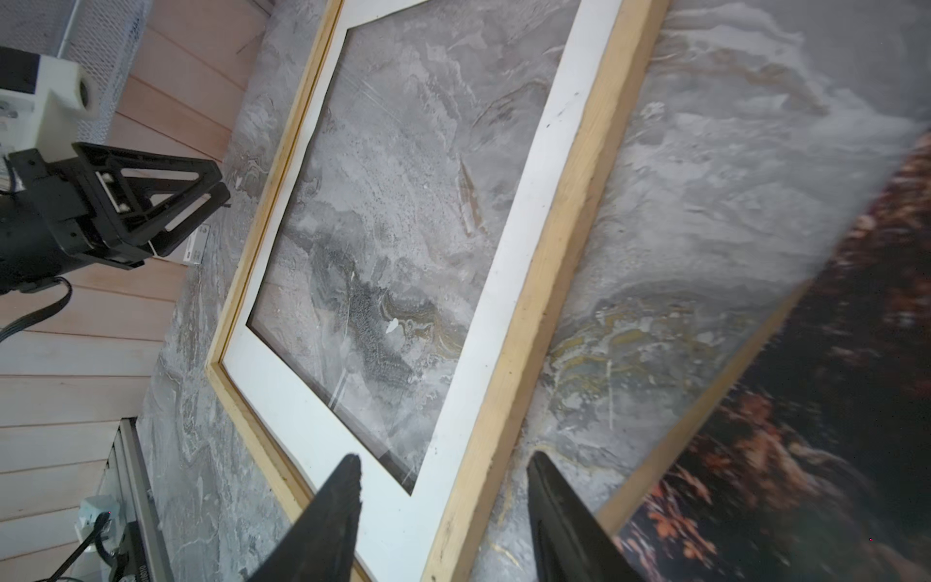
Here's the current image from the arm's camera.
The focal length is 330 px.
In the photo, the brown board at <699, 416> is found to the right of the gripper.
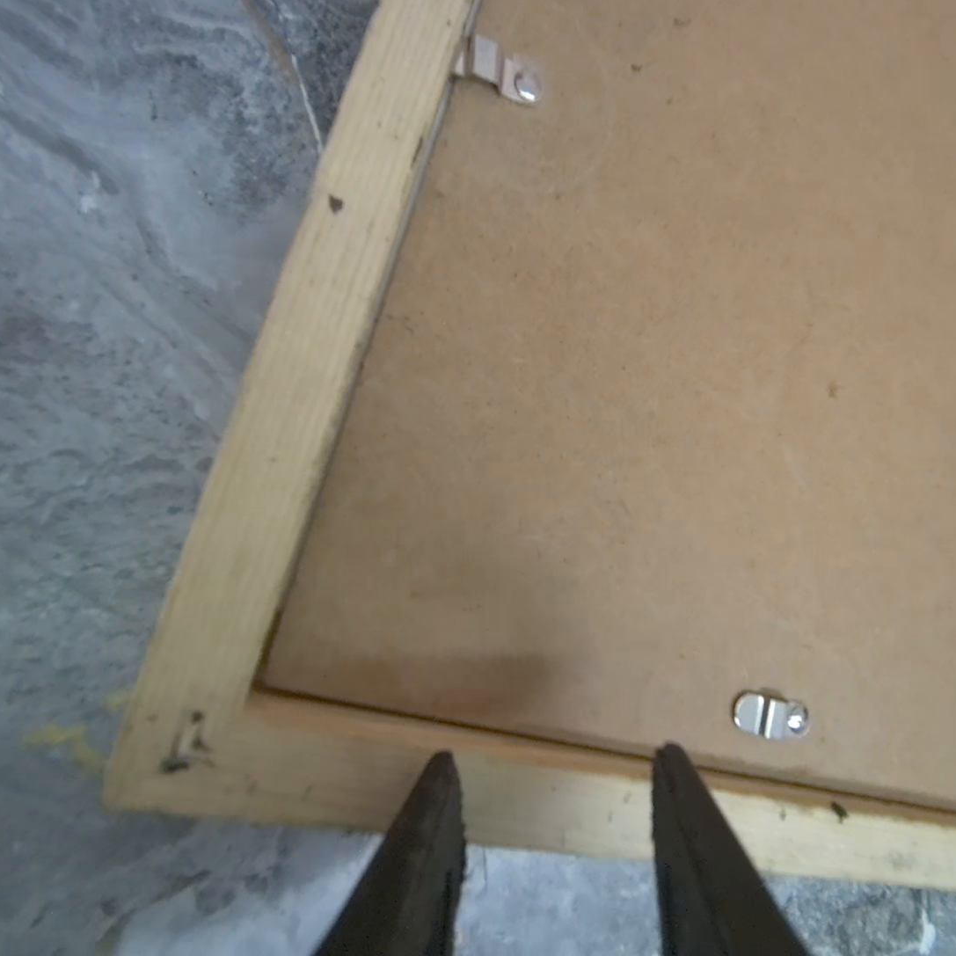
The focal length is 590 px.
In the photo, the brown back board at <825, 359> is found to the right of the gripper.
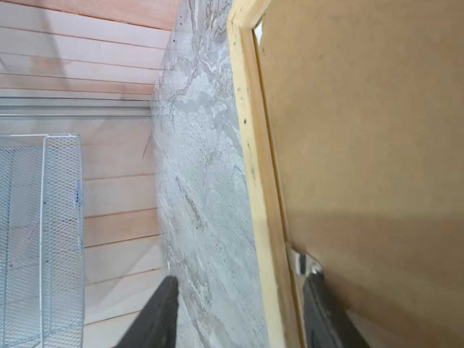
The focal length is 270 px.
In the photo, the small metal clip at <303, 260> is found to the right of the gripper.
